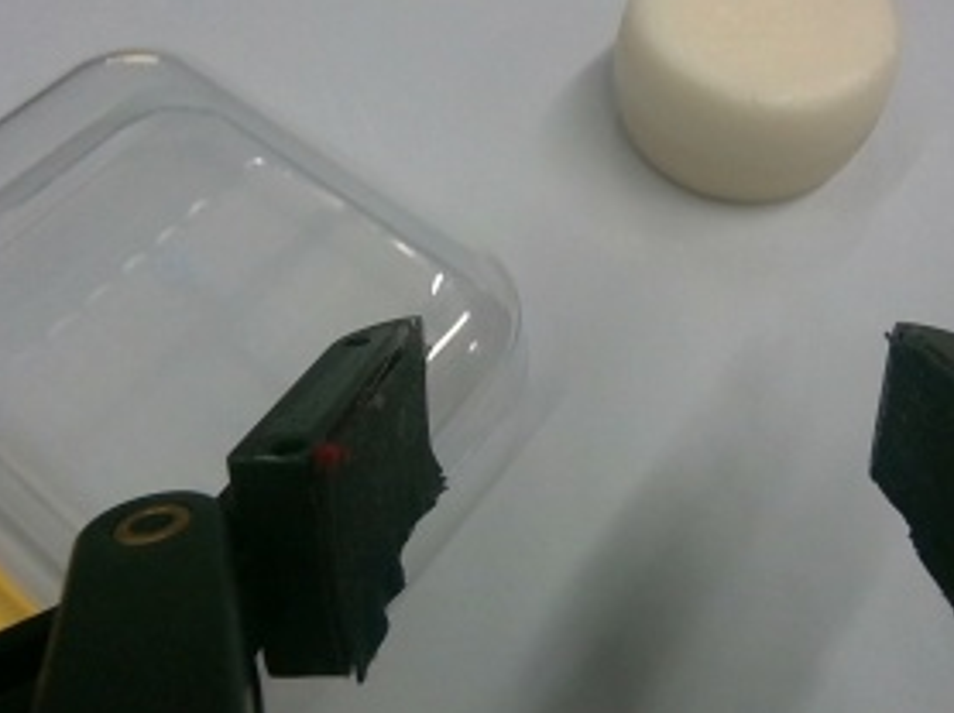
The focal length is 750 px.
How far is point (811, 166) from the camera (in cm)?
17.3
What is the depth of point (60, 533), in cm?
15.1
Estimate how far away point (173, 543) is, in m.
0.063
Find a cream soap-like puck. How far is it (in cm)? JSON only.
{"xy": [756, 59], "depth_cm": 16.3}
